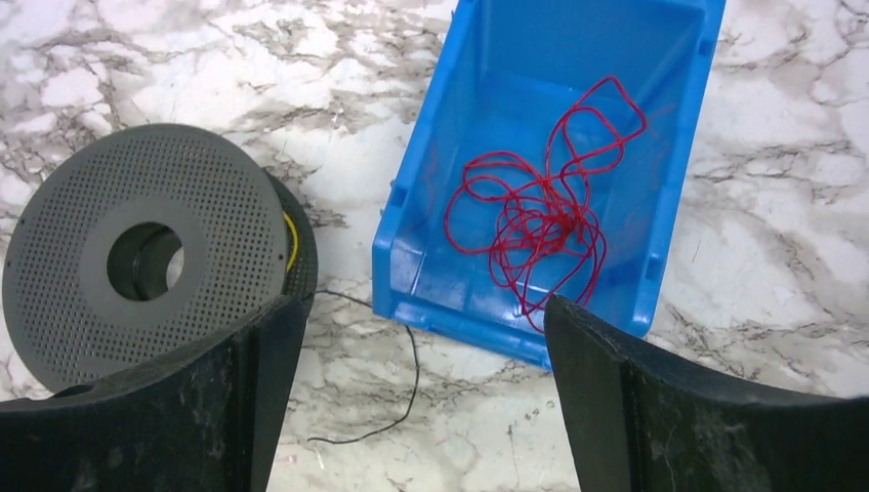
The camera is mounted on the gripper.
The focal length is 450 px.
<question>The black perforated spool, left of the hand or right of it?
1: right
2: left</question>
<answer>2</answer>
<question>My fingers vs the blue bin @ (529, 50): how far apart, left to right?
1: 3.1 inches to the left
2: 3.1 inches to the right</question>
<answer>2</answer>
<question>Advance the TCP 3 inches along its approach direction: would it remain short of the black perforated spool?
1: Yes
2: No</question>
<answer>1</answer>
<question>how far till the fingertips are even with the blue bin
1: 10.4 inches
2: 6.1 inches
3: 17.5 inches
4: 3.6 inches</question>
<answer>1</answer>
